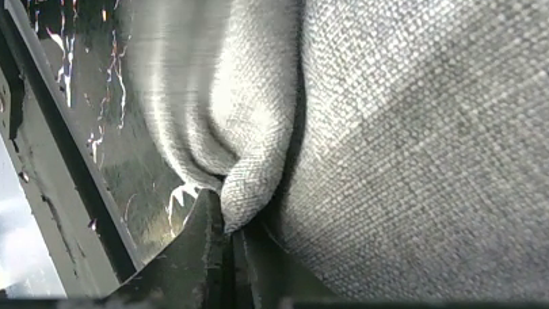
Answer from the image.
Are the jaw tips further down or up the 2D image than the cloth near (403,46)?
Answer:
Down
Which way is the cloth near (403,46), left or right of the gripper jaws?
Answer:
Right
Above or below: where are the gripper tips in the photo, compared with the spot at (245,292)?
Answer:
Above
